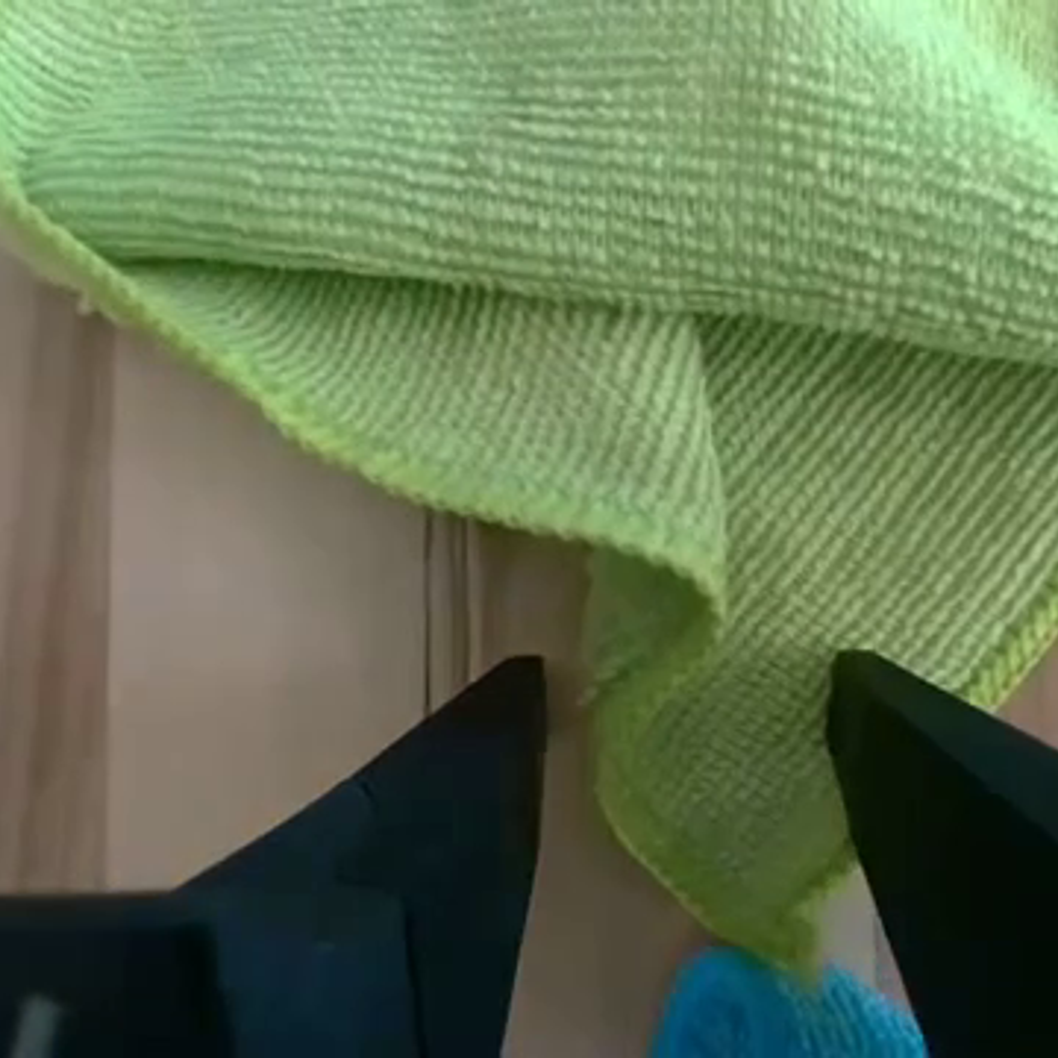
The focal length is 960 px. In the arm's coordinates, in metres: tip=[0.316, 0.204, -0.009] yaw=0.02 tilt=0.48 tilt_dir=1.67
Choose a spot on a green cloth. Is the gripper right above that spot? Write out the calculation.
Green cloth: at (727, 706)
Where the gripper would land: (700, 694)
Offset right in the image ≈ 0.003 m
Offset up in the image ≈ -0.001 m
Image right, in the arm's axes = (cos(yaw), sin(yaw)) = (cos(0.02), sin(0.02)) = (1.000, 0.020)
Image up, in the arm's axes = (-sin(yaw), cos(yaw)) = (-0.020, 1.000)
Move = offset right × image right + offset up × image up = 0.003 × (1.000, 0.020) + (-0.001) × (-0.020, 1.000) = (0.003, -0.001) m
Target = tip + move = (0.316, 0.204) + (0.003, -0.001) = (0.319, 0.203) m
Distance to move = √(0.003² + (-0.001)²) = 0.003 m
Lined up (within 0.02 m)? 0.003 < 0.02, so yes
